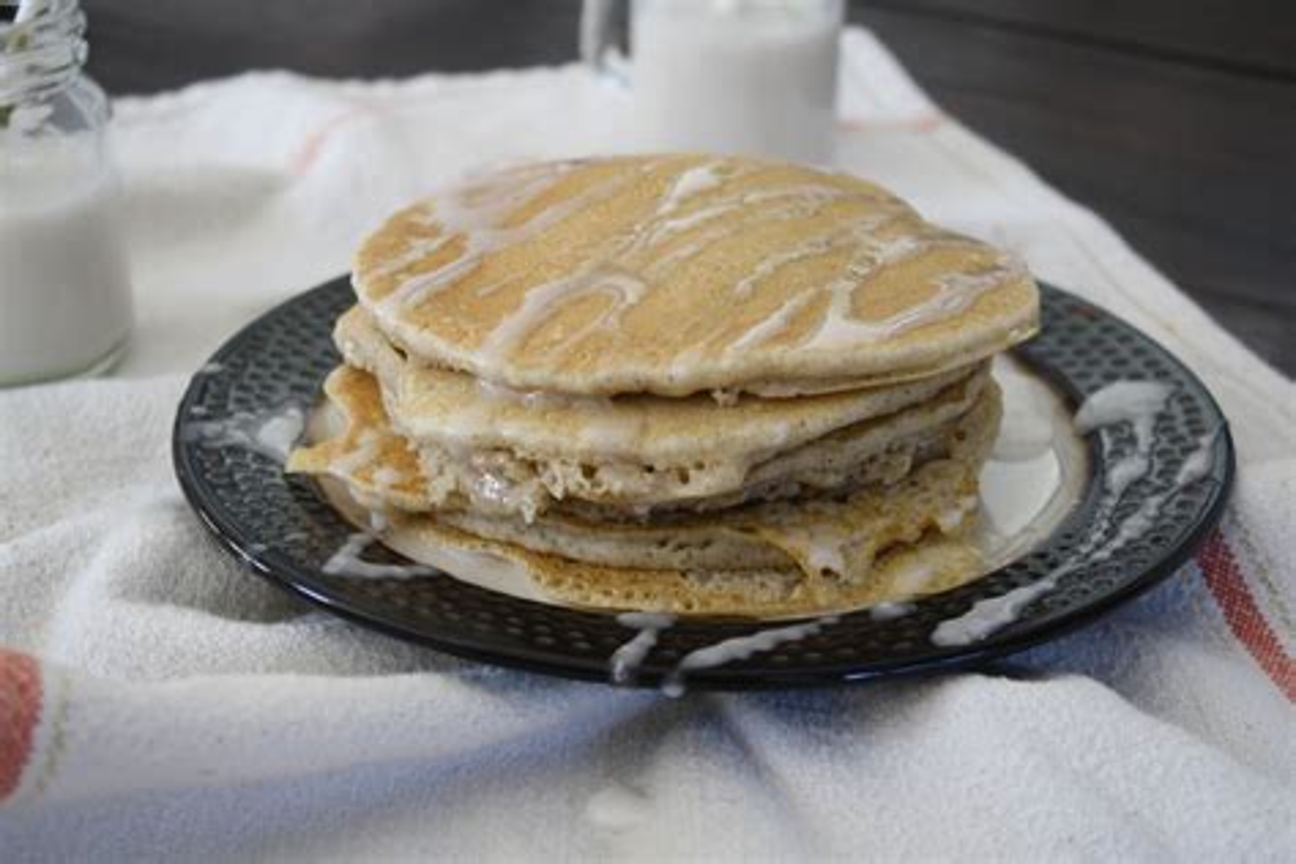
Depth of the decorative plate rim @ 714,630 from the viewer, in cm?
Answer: 54.6 cm
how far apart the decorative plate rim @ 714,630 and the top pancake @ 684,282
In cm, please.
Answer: 8.1 cm
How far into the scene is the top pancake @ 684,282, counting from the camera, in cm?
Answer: 58.8 cm
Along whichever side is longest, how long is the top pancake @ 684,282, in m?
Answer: 0.143 m
